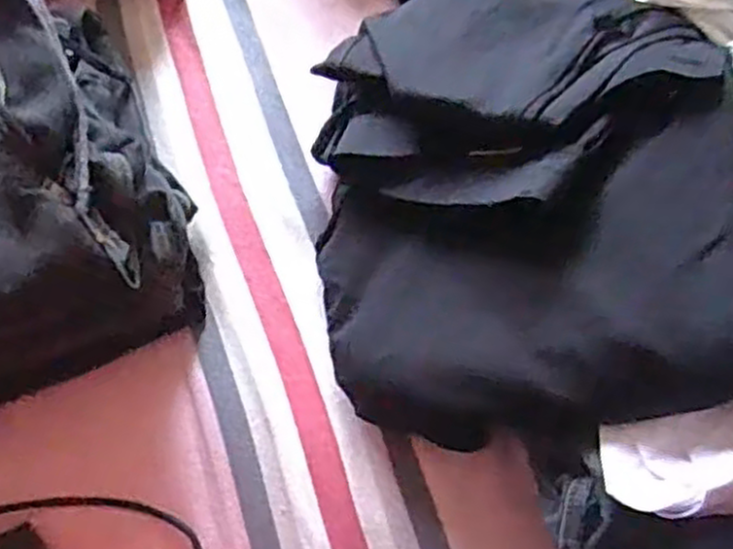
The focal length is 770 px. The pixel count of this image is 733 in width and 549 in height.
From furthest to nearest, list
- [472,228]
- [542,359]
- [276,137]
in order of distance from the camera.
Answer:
[276,137]
[472,228]
[542,359]

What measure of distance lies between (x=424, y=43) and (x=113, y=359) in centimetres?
30.2

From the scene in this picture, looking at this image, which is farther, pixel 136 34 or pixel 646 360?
pixel 136 34

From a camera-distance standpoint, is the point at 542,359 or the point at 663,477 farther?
the point at 542,359

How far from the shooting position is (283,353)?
0.54 metres

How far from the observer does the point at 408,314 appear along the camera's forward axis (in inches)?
19.41

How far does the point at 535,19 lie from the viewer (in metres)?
0.51

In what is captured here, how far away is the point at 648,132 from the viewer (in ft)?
1.49

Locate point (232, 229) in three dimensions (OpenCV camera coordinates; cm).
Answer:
(-9.7, -3.2, 57.4)

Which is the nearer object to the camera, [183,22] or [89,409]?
[89,409]

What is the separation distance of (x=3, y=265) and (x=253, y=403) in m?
0.18

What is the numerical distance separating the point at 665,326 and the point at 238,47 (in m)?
0.40

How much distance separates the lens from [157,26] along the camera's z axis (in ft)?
2.11

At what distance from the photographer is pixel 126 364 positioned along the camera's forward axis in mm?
538

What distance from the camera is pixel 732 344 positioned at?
381mm

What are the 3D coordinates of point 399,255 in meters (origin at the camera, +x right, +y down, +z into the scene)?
(0.022, -0.012, 0.508)

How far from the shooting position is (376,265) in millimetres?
513

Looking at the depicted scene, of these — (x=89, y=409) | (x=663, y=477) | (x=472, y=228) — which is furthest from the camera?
(x=89, y=409)

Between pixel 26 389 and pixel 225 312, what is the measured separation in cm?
13.9

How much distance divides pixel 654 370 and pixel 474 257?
5.18 inches

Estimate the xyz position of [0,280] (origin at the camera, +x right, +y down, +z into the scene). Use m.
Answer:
(-0.196, 0.004, 0.425)

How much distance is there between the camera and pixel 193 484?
52.1cm

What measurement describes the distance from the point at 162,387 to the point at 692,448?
0.34 m
